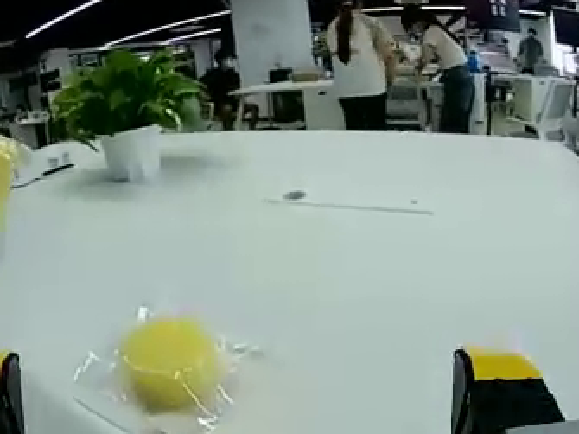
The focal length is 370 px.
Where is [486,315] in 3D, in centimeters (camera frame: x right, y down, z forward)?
(20.9, 10.3, 33.3)

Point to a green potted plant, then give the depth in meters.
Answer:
[130,109], 0.772 meters

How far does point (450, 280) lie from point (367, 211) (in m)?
0.246

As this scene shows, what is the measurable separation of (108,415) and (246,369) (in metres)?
0.125

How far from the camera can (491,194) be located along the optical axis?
26.37 inches

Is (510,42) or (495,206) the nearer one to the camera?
(495,206)

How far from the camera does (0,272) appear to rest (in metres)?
0.447

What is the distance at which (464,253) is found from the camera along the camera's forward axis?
1.507 feet

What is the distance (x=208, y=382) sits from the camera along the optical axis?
0.842 ft

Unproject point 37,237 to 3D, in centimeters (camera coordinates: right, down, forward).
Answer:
(-48.2, 4.7, 58.1)

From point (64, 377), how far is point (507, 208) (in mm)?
708

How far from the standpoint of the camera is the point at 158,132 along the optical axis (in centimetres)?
86.5

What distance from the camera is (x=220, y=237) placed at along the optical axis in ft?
1.833

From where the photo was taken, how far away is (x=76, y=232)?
601 mm

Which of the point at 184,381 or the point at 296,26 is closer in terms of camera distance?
the point at 184,381

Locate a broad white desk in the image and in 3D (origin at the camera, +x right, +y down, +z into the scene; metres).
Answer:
[408, 308], at (0.128, 0.096, 0.364)

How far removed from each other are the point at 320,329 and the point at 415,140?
0.939 metres

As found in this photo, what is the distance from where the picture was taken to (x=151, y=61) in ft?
2.610

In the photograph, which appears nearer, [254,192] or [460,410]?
[460,410]
